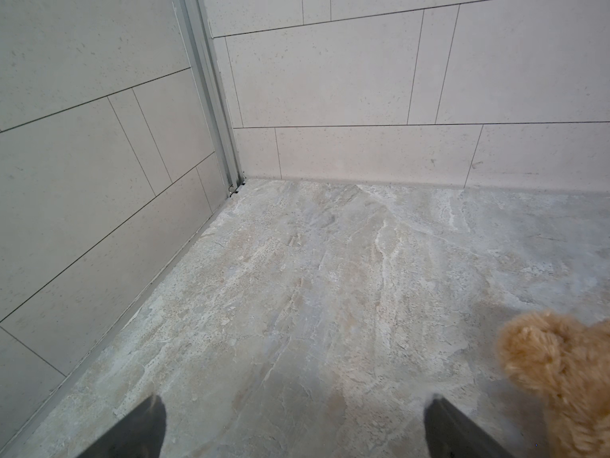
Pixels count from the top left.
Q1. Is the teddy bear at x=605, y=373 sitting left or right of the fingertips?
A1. right

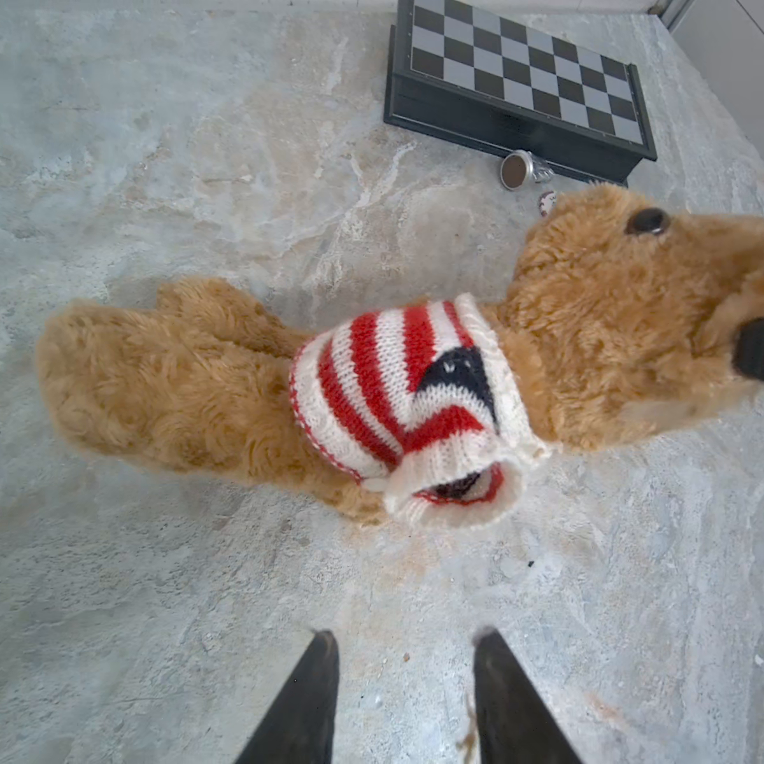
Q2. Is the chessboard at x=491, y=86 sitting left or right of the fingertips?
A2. right

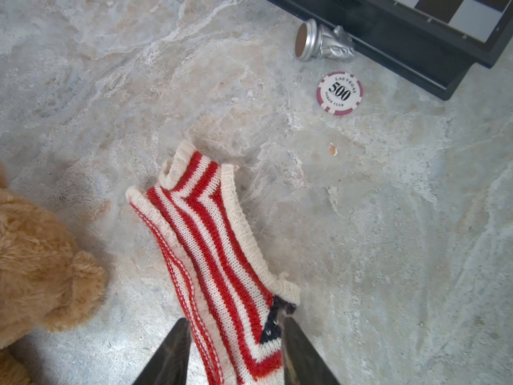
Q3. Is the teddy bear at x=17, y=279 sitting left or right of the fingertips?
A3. left

